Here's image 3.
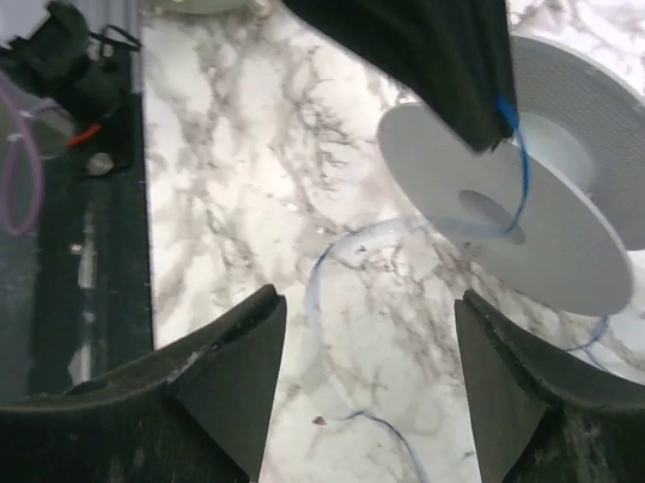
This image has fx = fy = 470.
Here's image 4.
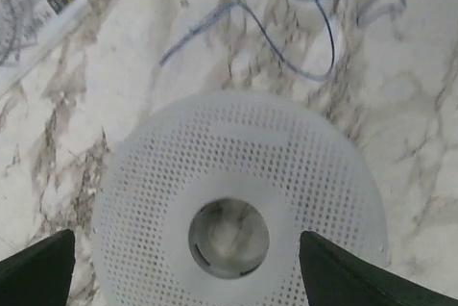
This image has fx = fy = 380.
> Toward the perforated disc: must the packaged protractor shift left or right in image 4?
right
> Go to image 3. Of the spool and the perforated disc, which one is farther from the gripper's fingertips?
the spool
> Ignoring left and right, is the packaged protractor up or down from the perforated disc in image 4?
up
